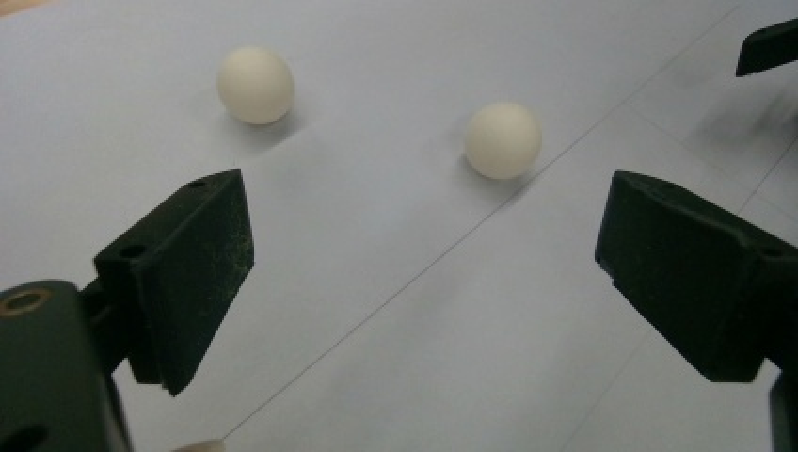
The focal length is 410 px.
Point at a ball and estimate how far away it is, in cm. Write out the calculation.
Location: (253, 80)
Endpoints: (217, 85), (292, 85)
Span in the image = 292 − 217 = 75 px
True span ≈ 3.8 cm
Distance from the camera = focal length × true span / span in the image = 410 × 3.8 / 75 = 20.8 cm
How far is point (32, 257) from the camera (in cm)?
18.2
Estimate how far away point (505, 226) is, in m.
0.214
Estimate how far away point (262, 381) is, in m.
0.165
